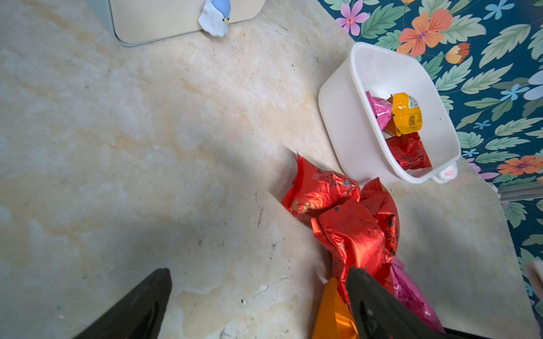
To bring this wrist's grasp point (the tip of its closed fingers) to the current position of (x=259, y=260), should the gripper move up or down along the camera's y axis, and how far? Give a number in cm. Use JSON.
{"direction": "down", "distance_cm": 2.1}

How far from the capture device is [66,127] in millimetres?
123

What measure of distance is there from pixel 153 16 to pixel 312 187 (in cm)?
18.5

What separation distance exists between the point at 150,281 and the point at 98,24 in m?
0.188

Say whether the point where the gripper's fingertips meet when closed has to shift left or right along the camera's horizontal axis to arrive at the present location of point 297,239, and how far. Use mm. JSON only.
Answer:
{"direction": "right", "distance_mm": 33}

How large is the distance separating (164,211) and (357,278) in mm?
127

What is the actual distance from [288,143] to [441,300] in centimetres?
31.6

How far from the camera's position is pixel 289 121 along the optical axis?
0.225 meters

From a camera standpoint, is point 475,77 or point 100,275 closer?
point 100,275

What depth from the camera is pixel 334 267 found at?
0.171 m

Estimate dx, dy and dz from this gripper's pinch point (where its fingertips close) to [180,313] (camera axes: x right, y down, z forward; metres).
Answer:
(-0.055, 0.038, 0.030)

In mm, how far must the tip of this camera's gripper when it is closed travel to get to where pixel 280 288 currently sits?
82

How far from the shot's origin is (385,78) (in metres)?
0.321

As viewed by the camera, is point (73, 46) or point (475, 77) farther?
point (475, 77)

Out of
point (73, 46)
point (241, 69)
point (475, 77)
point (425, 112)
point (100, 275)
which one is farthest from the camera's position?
point (475, 77)

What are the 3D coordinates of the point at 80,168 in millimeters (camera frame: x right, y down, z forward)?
(-118, -1, 121)

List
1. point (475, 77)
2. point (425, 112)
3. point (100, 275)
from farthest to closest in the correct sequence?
point (475, 77) > point (425, 112) > point (100, 275)

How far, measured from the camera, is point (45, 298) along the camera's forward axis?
99mm

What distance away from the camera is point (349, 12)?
37.1cm

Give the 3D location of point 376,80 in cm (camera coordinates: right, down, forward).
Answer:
(19.2, -14.3, 32.1)

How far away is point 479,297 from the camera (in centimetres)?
33.7

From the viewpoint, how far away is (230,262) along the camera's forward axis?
14.9 centimetres

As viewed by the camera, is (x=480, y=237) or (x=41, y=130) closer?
(x=41, y=130)

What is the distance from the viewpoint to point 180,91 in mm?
168

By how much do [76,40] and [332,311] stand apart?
27.2cm

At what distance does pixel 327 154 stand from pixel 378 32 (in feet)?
1.058

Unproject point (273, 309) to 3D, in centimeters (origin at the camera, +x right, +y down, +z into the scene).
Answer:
(0.8, 10.6, 15.4)
